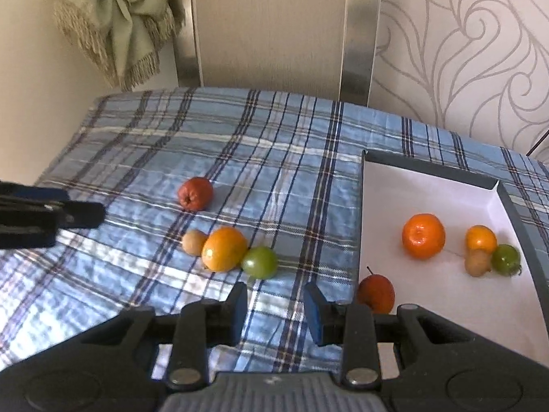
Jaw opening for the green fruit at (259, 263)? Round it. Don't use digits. three centimetres
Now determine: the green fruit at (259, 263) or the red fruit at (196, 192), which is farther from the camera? the red fruit
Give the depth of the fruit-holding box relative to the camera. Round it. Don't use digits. nineteen centimetres
